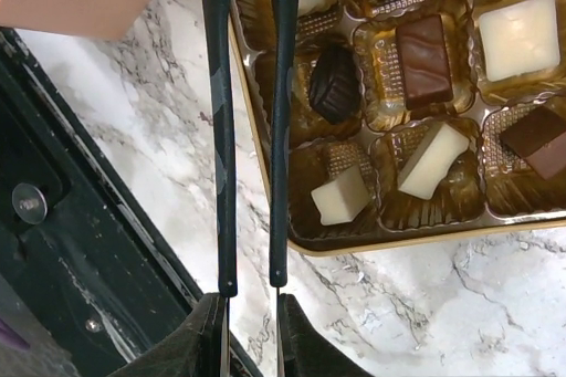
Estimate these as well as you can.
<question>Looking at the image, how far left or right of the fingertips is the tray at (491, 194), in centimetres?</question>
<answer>9.9 centimetres to the right</answer>
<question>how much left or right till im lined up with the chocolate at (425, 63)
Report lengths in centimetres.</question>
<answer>7.0 centimetres to the right</answer>
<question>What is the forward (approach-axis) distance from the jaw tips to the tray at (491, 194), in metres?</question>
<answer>about 0.053 metres</answer>
